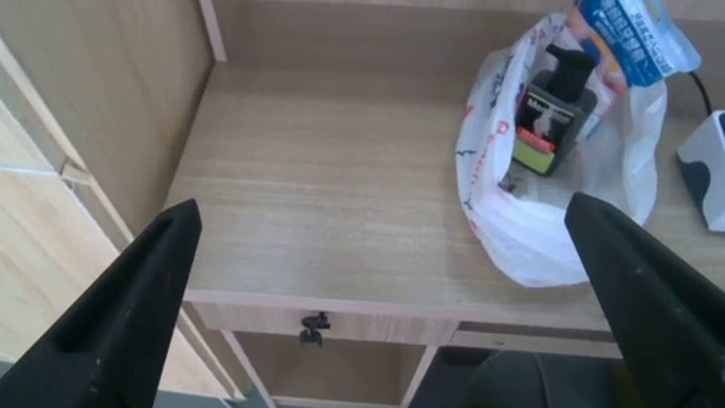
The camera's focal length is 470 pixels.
Question: Tell me the distance from the viewpoint to the spot at (207, 250). Use centimeters. Leave out the unit.
Answer: 45.9

Question: How far is the spot at (253, 151) away from the spot at (207, 250)? Use centimeters. Leave out the unit.
Answer: 13.4

Question: Depth reading at the spot at (88, 125)? Use centimeters. Leave out the unit.
Answer: 39.0

Question: What's the z-distance of the spot at (262, 401) from the camera? Use centimeters. Leave out the unit.
Answer: 103.7

Question: What's the range from the camera to the spot at (284, 108)? Use centimeters. Leave out the unit.
Answer: 58.2

Question: The spot at (253, 151) is how far from the camera? Use centimeters. Leave out the unit.
Answer: 53.9

